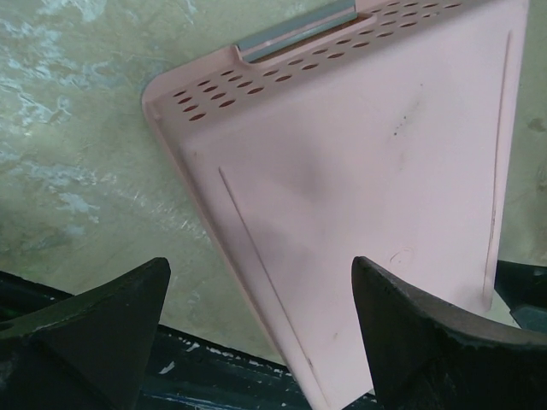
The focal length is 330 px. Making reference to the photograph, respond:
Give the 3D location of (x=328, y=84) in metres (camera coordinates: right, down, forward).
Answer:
(0.022, -0.053, 0.142)

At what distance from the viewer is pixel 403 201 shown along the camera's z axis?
19.2 centimetres

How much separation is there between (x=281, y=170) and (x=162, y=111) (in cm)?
7.1

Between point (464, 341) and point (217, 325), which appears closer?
point (464, 341)

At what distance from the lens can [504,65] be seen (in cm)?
17.4

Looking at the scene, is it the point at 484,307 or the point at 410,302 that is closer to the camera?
the point at 410,302

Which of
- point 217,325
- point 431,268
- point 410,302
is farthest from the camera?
point 217,325

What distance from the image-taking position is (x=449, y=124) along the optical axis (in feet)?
0.583

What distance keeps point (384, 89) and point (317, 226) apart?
7.5cm

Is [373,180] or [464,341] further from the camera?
[373,180]

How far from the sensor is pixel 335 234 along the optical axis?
185 millimetres

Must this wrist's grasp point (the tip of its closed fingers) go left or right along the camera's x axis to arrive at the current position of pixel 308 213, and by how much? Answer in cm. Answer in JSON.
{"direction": "right", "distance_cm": 2.4}

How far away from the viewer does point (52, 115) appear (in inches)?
7.04

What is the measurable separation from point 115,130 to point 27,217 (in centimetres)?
7.5

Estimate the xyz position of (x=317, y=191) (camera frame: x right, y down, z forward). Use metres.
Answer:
(0.020, -0.008, 0.167)

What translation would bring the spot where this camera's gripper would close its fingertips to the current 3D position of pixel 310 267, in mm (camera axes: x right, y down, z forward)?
(27, 9, 40)

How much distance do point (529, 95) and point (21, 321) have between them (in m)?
0.411

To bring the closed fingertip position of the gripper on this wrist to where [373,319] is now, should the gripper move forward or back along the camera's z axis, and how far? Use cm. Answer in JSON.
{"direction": "back", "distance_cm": 3.1}

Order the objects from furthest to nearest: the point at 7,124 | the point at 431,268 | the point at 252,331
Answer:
the point at 252,331
the point at 431,268
the point at 7,124

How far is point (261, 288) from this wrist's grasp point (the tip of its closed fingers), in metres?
0.036

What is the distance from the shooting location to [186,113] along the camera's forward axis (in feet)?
0.507

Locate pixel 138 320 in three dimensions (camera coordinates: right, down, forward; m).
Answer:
(-0.047, 0.038, 0.111)

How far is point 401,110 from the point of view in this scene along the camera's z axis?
6.34 inches

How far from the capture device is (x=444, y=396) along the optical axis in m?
0.070

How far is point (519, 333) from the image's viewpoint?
0.218ft

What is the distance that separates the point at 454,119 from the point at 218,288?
210mm

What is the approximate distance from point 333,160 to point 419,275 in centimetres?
12.7
